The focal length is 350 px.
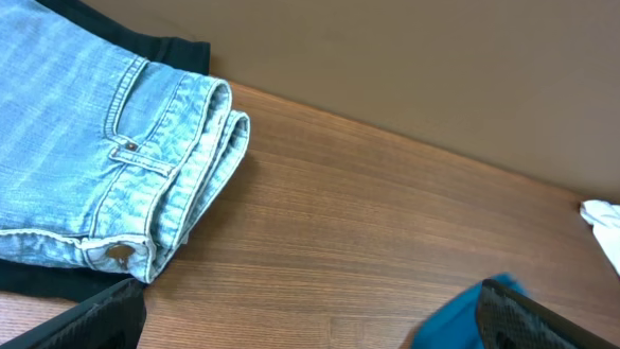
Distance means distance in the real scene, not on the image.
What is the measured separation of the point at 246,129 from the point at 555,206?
0.589 m

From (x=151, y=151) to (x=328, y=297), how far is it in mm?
219

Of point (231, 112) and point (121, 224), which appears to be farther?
point (231, 112)

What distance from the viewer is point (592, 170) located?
61.4 centimetres

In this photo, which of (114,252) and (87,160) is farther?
(87,160)

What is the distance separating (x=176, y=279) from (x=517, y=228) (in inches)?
19.82

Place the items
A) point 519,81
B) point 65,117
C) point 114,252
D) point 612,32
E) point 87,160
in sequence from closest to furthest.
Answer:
point 114,252, point 87,160, point 65,117, point 612,32, point 519,81

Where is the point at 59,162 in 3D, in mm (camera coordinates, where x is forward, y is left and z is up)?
(262, 191, 9)

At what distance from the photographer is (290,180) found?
41.1cm

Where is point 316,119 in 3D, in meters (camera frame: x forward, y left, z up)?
(0.484, -0.009, 0.077)

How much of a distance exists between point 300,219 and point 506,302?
12.33 inches

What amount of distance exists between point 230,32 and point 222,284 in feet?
0.909

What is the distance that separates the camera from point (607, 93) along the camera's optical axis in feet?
1.491

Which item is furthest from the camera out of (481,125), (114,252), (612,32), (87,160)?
(481,125)

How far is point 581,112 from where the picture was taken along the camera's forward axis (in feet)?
1.597

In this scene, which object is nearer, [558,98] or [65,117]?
[65,117]

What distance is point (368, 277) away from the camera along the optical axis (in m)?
0.382

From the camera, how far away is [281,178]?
40.8 centimetres

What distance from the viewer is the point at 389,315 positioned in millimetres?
368

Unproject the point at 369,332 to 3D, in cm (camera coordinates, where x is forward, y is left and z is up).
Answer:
(34.9, -6.1, -16.1)

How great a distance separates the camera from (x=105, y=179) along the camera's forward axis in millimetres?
258

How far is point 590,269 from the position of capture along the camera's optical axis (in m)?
0.555

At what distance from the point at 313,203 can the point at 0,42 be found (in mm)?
320
